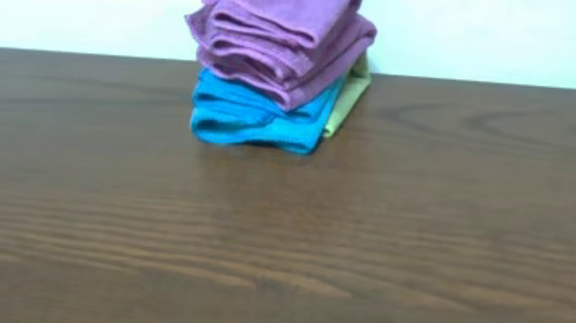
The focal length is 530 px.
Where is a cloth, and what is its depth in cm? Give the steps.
Position in the image: (237, 119)
Endpoints: (194, 107), (329, 116)
Size in the image = √((329 - 194)² + (116 - 107)²) = 135 px
True size ≈ 11.8 cm
Distance = focal length × true size / size in the image = 530 × 11.8 / 135 = 46.3 cm
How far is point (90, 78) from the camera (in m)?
0.58
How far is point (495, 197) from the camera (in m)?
0.42
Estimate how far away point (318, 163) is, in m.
0.45
